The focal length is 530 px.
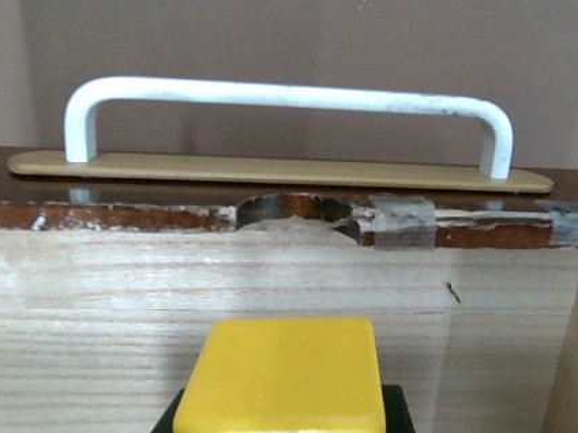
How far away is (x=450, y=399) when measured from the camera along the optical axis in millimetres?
275

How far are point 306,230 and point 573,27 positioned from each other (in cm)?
23.1

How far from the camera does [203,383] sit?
0.135 metres

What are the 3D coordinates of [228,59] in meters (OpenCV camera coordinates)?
(-0.036, -0.095, 0.320)

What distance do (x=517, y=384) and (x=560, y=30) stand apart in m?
0.220

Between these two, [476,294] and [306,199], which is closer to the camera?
[306,199]

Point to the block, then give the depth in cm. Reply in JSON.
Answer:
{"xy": [281, 428], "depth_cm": 11.9}

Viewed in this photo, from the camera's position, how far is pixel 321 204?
178 mm

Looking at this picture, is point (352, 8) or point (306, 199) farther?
point (352, 8)

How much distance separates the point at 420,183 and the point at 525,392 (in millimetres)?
160

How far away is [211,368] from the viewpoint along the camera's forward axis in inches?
5.55

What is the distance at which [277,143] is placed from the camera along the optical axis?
341 millimetres

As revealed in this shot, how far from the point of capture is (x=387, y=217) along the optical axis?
16.7 cm

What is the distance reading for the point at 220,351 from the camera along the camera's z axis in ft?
0.486

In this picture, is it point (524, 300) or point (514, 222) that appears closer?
point (514, 222)

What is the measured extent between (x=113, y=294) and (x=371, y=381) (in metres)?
0.149

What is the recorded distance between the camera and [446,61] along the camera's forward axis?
0.327 metres

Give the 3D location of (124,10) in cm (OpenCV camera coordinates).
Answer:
(-9.3, -11.8, 30.7)
